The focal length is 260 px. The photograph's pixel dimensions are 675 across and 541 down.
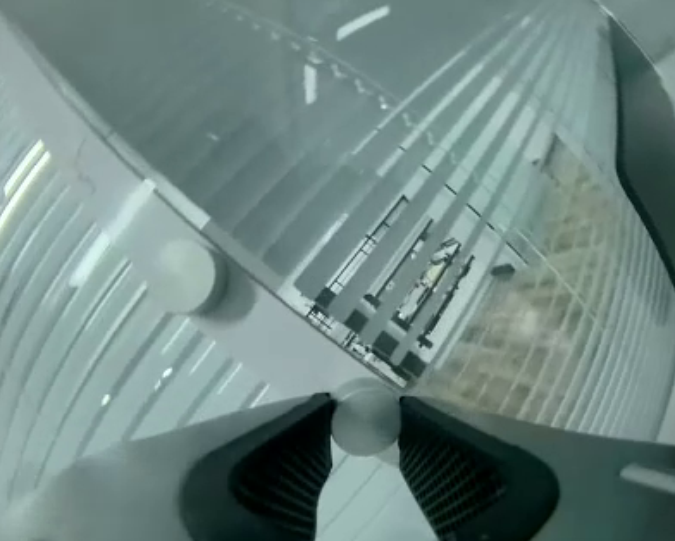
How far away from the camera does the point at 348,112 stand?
0.477ft

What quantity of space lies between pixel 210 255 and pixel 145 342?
0.07m

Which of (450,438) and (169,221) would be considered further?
(169,221)

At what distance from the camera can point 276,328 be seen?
104 millimetres

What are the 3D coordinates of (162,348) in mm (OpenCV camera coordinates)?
(-88, 39, 117)

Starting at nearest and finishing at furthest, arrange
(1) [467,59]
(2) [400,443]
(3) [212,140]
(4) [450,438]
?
(4) [450,438], (2) [400,443], (3) [212,140], (1) [467,59]

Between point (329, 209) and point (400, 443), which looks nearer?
point (400, 443)

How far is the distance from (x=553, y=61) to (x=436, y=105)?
23.5 centimetres

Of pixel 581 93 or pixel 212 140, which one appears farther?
pixel 581 93

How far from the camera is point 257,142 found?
5.26 inches

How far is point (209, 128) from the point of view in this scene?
0.13 m

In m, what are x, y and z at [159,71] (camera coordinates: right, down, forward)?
(-0.124, -0.134, 0.135)

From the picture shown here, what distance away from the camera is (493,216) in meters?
0.15

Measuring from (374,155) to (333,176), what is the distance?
2.9 cm

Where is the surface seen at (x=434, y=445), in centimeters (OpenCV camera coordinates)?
(3.0, 5.7, 7.1)

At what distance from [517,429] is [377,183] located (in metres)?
0.13

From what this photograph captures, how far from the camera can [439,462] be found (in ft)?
0.22

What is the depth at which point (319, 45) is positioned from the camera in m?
0.15

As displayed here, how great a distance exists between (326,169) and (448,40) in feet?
0.61

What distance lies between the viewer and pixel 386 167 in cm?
14.3

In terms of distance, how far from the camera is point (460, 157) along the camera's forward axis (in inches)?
6.10

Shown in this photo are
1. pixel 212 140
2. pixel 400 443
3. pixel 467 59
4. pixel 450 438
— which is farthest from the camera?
pixel 467 59

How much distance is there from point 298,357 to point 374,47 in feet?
0.71
